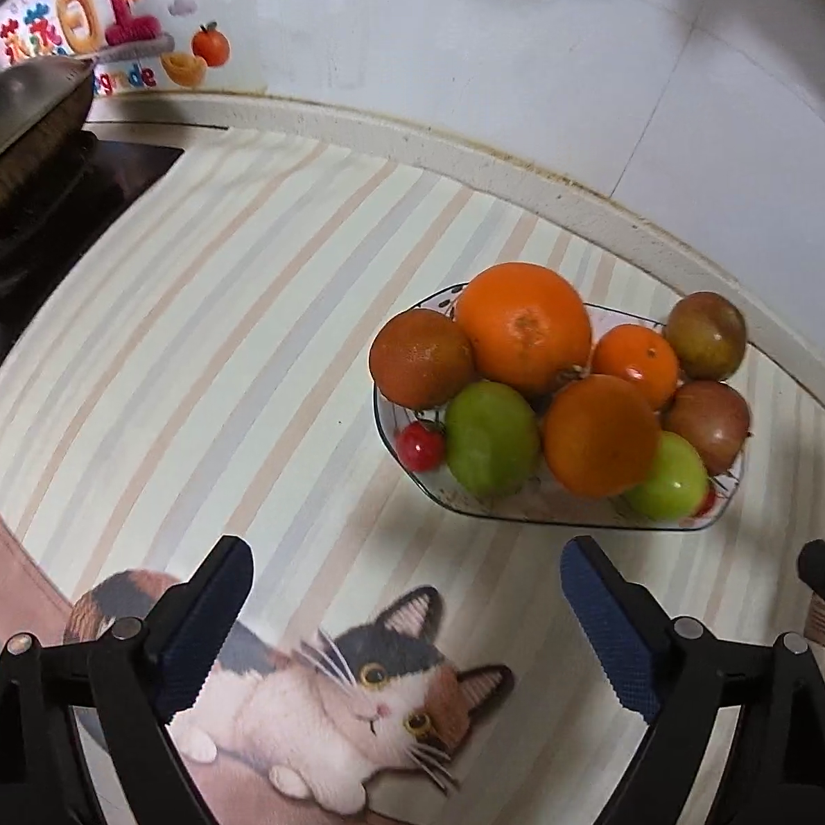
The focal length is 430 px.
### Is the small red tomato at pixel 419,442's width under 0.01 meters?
nope

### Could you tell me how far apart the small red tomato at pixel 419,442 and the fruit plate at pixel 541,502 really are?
0.083 meters

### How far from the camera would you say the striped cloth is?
0.267 meters

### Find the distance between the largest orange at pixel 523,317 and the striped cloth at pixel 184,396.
0.224 meters

